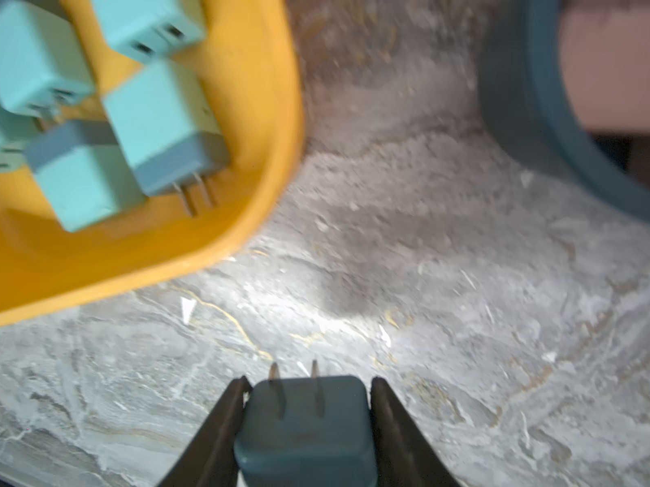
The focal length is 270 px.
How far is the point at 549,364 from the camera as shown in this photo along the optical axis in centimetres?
14.3

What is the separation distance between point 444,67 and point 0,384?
0.401 m

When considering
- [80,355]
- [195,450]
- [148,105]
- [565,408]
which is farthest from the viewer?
[80,355]

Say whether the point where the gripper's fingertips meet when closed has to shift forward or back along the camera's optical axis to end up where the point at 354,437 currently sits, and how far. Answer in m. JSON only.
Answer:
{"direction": "back", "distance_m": 0.024}

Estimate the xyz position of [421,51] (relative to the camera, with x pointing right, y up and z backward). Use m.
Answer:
(0.041, 0.077, -0.118)

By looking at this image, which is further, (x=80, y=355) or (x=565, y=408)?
(x=80, y=355)

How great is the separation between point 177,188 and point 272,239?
53 mm

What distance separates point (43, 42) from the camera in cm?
12.3

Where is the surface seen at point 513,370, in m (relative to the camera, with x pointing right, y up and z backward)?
(0.097, -0.062, -0.147)

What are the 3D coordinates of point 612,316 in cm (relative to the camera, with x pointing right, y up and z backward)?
(13.2, -3.1, -13.3)

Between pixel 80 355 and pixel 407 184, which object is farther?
pixel 80 355

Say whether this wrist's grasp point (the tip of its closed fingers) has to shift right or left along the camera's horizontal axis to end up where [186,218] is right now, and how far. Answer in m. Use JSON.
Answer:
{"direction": "left", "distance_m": 0.075}

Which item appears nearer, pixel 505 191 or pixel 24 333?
pixel 505 191

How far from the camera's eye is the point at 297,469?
0.069 meters

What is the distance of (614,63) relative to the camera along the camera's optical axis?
8.8 cm

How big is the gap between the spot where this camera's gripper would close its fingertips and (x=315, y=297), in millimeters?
64

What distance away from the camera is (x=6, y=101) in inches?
5.06

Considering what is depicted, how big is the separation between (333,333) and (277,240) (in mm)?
60

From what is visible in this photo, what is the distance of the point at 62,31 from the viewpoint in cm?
13.2

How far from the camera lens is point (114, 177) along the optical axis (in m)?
0.137

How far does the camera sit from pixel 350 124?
13.0cm

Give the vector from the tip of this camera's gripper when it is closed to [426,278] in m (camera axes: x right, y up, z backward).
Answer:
(0.055, 0.033, -0.047)

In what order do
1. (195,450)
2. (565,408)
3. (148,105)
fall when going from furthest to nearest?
1. (565,408)
2. (148,105)
3. (195,450)

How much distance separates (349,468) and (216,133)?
0.439 feet

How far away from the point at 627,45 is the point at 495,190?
0.180 feet

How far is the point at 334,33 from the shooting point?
12.2cm

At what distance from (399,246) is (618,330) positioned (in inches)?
4.17
